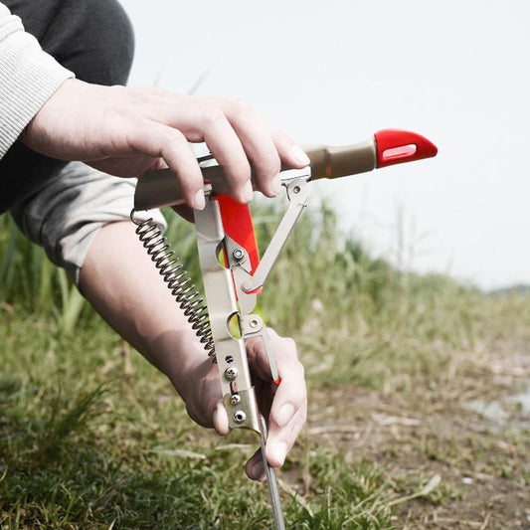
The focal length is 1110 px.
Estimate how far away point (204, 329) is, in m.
0.64
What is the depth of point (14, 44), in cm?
62.6
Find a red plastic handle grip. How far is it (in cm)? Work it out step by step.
Position in the image: (402, 147)
Endpoints: (376, 147), (437, 148)
Apparent span = √((437 − 376)² + (148 − 147)²) = 61 px
Real span ≈ 3.3 cm
Distance from the camera = focal length × real span ÷ apparent span = 1110 × 3.3 ÷ 61 = 60.0 cm
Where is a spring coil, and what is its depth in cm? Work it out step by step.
Position in the image: (176, 279)
Endpoints: (132, 210), (214, 357)
Apparent span = √((214 − 132)² + (357 − 210)²) = 168 px
Real span ≈ 9.9 cm
Distance from the camera = focal length × real span ÷ apparent span = 1110 × 9.9 ÷ 168 = 65.4 cm
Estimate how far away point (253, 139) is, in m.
0.58
